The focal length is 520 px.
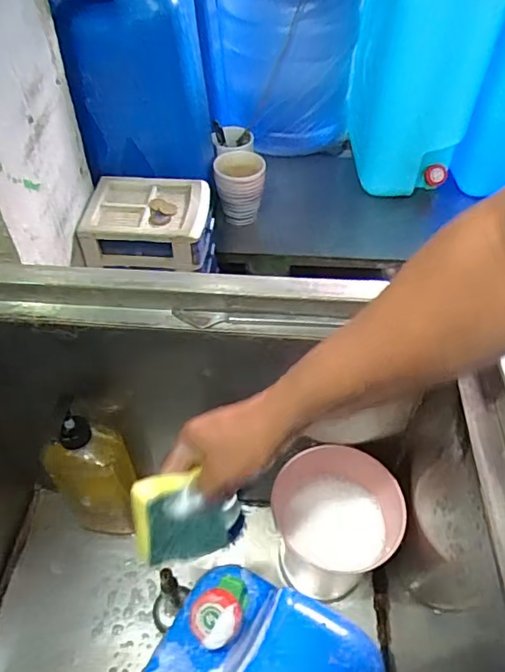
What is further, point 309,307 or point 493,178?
point 493,178

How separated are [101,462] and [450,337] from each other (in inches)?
17.05

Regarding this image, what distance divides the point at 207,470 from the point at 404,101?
2.593ft

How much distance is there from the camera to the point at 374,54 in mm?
933

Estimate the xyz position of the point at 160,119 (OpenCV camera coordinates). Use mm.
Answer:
(-148, -349, 841)

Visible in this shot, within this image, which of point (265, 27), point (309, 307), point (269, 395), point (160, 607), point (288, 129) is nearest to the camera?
point (269, 395)

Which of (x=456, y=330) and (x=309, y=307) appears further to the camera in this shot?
(x=309, y=307)

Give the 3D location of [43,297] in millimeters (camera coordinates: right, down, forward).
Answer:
(-207, -38, 519)

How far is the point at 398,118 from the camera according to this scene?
3.103 ft

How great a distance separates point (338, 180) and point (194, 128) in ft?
1.26

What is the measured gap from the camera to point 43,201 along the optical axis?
1.957 feet

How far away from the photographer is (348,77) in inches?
40.22

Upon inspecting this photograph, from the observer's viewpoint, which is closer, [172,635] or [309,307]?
[172,635]

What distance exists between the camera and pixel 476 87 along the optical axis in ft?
2.86

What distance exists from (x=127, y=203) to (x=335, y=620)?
0.59 meters

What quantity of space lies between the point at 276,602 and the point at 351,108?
0.95m

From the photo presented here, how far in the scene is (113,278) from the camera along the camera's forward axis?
1.641ft

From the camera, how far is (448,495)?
0.47 metres

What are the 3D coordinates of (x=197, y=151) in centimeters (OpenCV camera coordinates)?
(-9.9, -33.1, 93.7)

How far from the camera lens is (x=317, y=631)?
38.8cm

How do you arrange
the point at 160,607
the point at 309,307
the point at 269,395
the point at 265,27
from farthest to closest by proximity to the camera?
the point at 265,27 → the point at 160,607 → the point at 309,307 → the point at 269,395

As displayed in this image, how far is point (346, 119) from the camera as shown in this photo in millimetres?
1083

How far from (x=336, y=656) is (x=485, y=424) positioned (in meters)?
0.21
